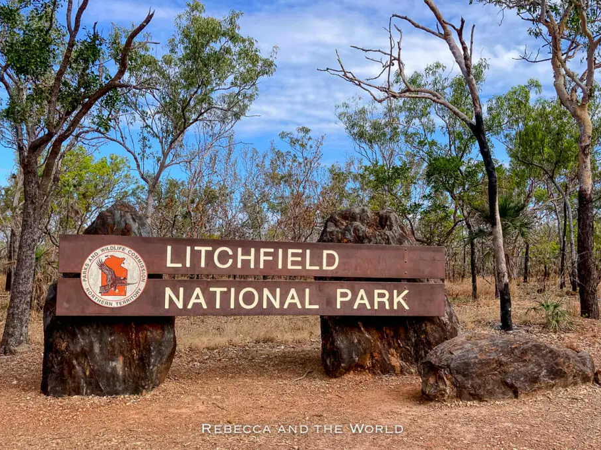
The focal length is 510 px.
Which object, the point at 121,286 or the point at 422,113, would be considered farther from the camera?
the point at 422,113

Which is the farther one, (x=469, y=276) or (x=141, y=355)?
(x=469, y=276)

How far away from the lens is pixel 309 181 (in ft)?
72.2

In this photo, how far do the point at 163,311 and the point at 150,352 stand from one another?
1.95 feet

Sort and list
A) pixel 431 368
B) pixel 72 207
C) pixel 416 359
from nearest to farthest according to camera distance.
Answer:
pixel 431 368 < pixel 416 359 < pixel 72 207

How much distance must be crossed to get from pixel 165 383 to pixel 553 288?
703 inches

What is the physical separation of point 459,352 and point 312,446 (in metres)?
2.33

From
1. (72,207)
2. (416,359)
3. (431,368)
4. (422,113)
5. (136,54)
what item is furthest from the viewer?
(422,113)

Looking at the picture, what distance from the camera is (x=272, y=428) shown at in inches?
208

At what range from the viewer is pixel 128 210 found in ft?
23.8

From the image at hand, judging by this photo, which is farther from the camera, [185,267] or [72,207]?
[72,207]

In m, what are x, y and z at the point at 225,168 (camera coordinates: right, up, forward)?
(-3.59, 2.68, 24.15)

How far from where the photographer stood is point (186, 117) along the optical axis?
1958 centimetres

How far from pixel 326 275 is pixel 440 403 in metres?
2.36

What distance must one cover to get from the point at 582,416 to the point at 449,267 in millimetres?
29124

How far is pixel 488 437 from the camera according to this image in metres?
4.68

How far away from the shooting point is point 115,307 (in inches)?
260

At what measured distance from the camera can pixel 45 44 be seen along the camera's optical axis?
10.9 metres

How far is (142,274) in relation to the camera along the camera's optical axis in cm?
679

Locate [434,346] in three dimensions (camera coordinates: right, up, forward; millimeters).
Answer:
(2010, -1822, 7579)

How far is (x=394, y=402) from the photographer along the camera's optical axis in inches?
241

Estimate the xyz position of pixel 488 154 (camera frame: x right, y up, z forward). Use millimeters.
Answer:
(4278, 1606, 11486)

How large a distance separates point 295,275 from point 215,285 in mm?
1156
